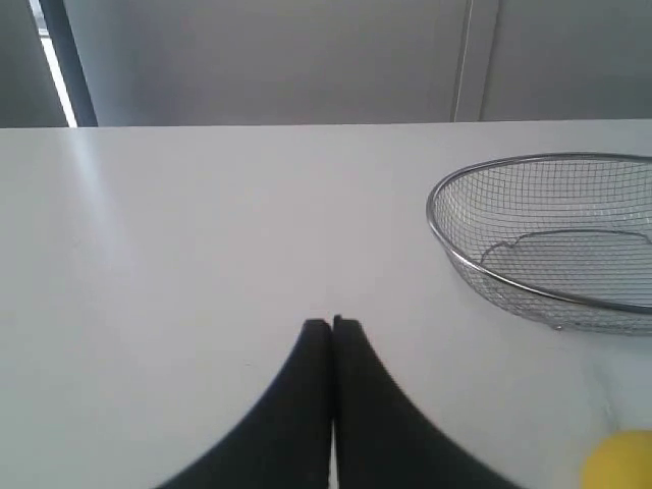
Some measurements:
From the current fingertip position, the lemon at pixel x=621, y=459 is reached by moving 13.5cm to the right, 11.2cm down and 7.9cm forward.
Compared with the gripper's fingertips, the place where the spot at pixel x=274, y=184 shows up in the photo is higher.
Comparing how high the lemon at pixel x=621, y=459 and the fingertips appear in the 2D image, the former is lower.
